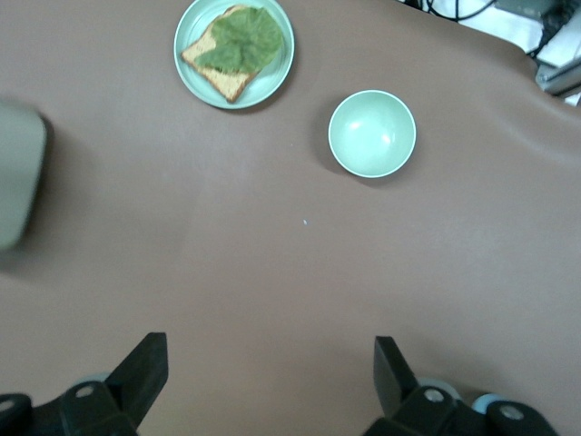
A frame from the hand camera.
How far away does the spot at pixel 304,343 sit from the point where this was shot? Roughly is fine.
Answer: 612 millimeters.
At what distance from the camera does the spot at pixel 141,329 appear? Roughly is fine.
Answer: 621 millimeters.
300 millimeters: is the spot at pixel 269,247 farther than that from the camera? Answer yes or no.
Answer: Yes.
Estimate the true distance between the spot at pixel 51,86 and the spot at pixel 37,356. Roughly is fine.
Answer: 481 millimeters.
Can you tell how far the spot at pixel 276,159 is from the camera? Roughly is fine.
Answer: 602 millimeters.
